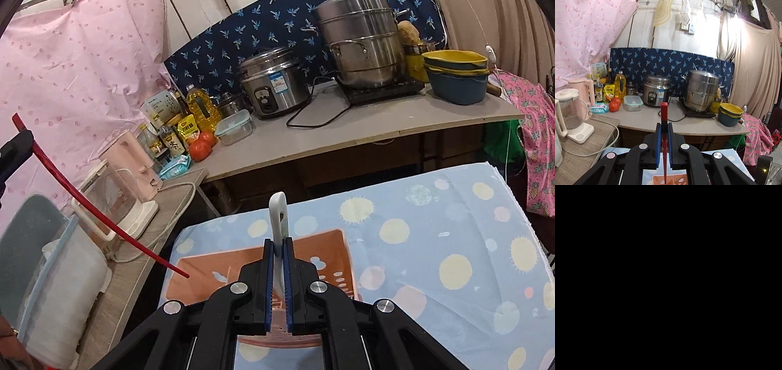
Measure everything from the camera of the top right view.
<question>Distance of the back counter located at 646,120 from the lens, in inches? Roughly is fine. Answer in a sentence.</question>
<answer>From the viewpoint of this photo, the back counter located at 646,120 is 28 inches away.</answer>
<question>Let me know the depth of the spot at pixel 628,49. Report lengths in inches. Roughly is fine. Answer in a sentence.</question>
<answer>The spot at pixel 628,49 appears at a camera distance of 40 inches.</answer>
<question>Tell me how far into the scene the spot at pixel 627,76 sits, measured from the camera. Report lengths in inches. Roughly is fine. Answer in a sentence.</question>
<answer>The spot at pixel 627,76 lies at roughly 45 inches from the camera.</answer>
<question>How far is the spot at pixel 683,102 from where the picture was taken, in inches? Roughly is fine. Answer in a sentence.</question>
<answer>The spot at pixel 683,102 has a depth from the camera of 39 inches.</answer>
